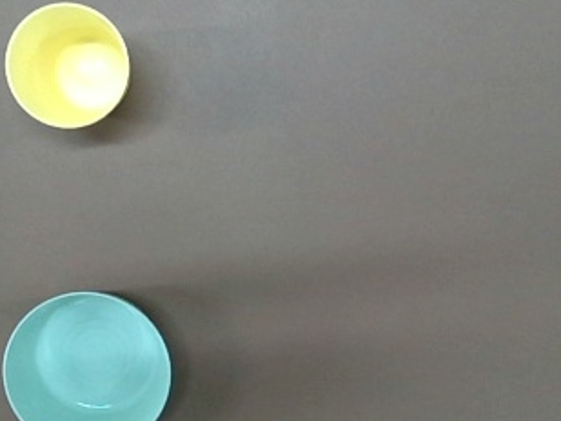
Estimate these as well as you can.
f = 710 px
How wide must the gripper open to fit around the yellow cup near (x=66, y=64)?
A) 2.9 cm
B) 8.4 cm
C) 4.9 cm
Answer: B) 8.4 cm
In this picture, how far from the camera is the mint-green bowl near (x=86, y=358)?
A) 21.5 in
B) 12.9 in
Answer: A) 21.5 in
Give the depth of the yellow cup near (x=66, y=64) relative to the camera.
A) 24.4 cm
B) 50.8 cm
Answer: B) 50.8 cm
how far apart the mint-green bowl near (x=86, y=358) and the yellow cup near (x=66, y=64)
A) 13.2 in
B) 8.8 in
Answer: B) 8.8 in
